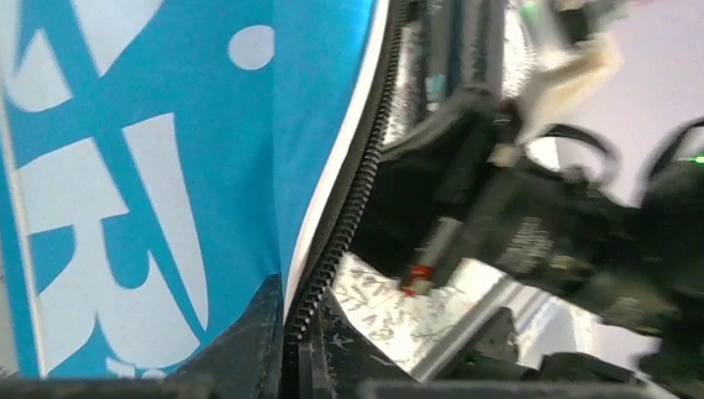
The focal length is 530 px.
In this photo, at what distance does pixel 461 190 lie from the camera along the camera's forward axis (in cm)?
24.8

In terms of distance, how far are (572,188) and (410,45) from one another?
25.0cm

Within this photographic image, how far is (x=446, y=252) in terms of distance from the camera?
0.255 metres

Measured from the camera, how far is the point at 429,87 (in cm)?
46.1

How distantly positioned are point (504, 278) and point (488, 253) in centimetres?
35.7

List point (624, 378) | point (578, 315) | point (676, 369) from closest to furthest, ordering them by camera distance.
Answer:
point (676, 369), point (624, 378), point (578, 315)

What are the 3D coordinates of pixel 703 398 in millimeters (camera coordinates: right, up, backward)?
(163, -93, -256)

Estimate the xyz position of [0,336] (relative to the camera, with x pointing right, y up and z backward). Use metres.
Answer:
(-0.168, -0.066, -0.237)

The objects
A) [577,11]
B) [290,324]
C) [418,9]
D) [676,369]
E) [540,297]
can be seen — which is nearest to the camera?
[290,324]

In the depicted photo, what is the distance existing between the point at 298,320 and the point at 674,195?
18.3 cm

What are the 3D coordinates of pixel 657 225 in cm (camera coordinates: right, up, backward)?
(12.6, -1.1, -23.0)

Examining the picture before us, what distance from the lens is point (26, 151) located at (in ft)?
0.759

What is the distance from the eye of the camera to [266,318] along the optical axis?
10.5 centimetres

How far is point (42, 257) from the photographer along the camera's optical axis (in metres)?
0.238

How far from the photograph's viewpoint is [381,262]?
0.280m

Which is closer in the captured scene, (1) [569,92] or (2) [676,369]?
(1) [569,92]

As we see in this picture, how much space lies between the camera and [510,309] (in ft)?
1.936

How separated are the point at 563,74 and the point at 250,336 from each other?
18.6 cm

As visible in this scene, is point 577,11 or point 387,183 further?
point 387,183

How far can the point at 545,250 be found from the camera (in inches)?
10.02

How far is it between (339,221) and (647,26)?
615mm

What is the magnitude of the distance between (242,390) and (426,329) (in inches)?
17.14

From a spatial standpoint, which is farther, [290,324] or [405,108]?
[405,108]
